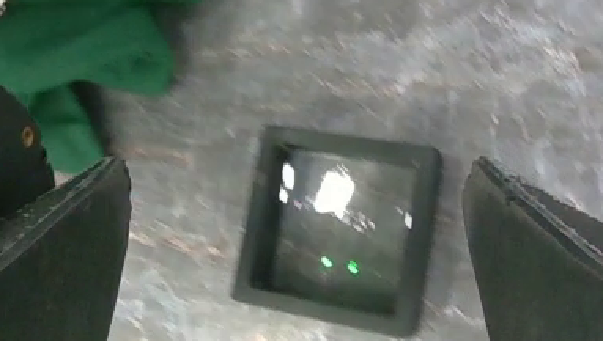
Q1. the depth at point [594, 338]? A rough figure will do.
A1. 9cm.

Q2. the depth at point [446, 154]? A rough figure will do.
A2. 27cm.

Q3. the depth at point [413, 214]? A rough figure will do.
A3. 25cm.

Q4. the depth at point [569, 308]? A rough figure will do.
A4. 9cm.

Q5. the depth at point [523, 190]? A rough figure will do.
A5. 12cm.

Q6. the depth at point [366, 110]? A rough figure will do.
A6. 28cm.

